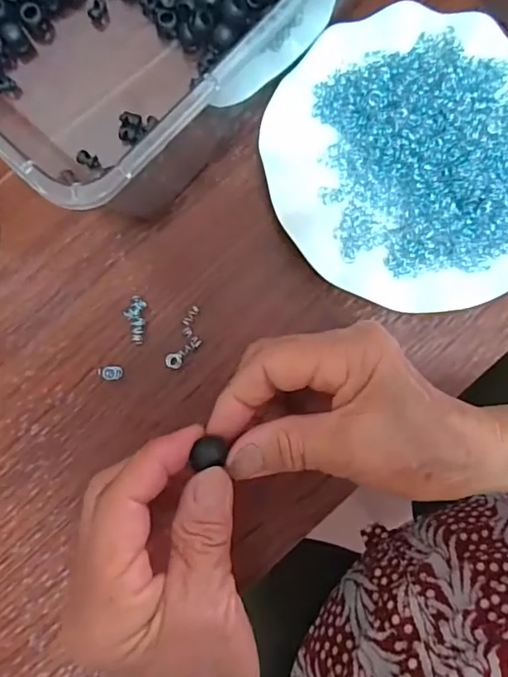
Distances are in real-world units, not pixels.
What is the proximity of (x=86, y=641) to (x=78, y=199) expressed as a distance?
0.492 ft

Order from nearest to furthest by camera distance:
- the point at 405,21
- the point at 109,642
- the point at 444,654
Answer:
1. the point at 109,642
2. the point at 444,654
3. the point at 405,21

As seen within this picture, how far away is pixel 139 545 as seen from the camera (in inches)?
7.62

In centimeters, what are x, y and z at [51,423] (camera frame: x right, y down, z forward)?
(-11.9, 5.1, 31.7)

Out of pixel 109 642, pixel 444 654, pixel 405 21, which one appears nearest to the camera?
pixel 109 642

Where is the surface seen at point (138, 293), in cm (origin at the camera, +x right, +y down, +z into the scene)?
(-7.0, -2.8, 32.2)

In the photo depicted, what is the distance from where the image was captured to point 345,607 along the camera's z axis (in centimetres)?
35.1

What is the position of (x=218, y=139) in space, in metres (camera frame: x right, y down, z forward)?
(-0.021, -0.123, 0.320)

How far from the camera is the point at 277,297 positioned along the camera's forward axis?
320 mm

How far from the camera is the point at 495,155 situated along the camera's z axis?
29.2 cm

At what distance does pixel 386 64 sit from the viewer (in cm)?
30.4

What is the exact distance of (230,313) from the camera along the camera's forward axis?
322 mm

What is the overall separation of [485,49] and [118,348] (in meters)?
0.29

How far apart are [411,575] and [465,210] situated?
0.23 metres

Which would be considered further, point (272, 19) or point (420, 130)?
point (420, 130)

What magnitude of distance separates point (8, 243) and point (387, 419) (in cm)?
25.9

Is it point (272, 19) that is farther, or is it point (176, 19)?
point (176, 19)

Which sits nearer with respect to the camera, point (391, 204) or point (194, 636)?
point (194, 636)

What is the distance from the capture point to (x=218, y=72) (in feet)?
0.60

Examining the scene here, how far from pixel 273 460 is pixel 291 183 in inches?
6.70

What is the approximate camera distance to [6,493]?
12.40 inches

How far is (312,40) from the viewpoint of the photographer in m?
0.30

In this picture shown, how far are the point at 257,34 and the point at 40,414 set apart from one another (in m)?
0.24
